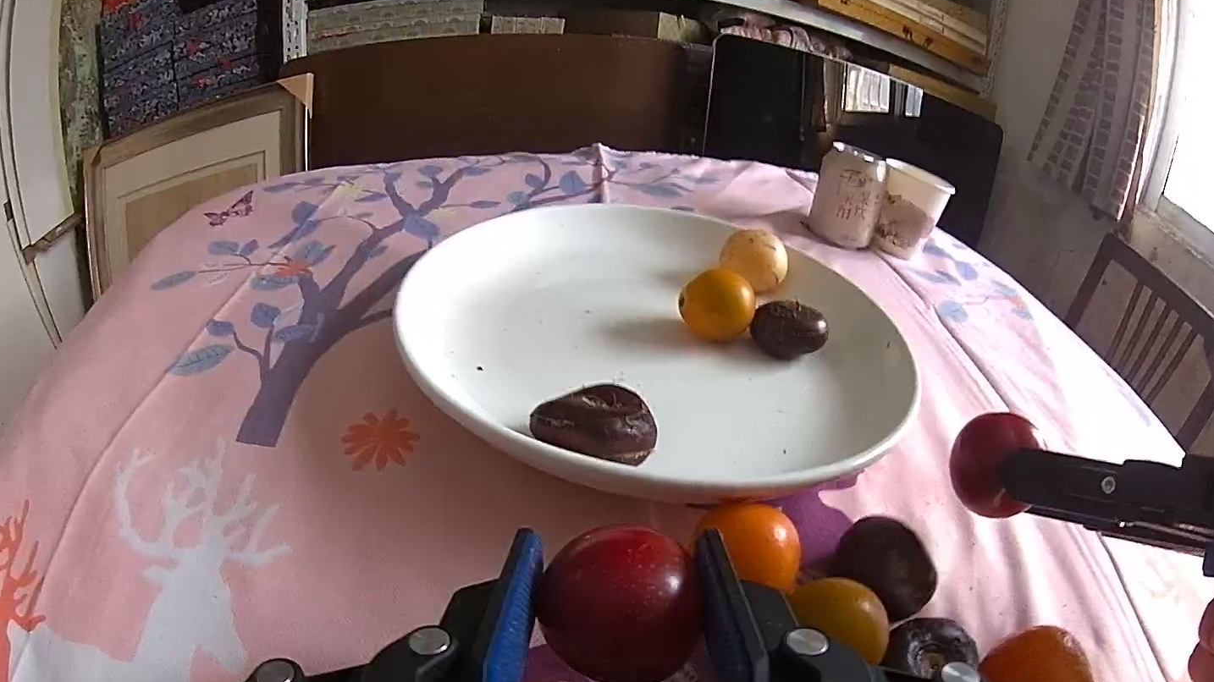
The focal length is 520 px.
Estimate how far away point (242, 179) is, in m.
0.81
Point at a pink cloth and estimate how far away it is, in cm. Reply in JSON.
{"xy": [234, 483], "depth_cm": 17.0}
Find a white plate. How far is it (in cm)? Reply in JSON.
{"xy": [531, 307], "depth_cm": 27.5}
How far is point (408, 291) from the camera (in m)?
0.22
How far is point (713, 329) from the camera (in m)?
0.26
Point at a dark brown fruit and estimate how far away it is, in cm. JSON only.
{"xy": [884, 555], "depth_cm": 15.9}
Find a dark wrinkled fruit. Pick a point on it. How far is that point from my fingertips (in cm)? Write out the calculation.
Where the fingertips would meet: pixel (615, 552), depth ≈ 13.1 cm
Dark wrinkled fruit: pixel (602, 421), depth ≈ 17.7 cm
Forward = object depth − fingertip depth = 17.7 − 13.1 = 4.6 cm
Right of the fingertips ≈ -0.4 cm
Down from the fingertips ≈ -3.3 cm
Distance = √(forward² + right² + down²) = √(4.6² + (-0.4)² + (-3.3)²) = 5.7 cm
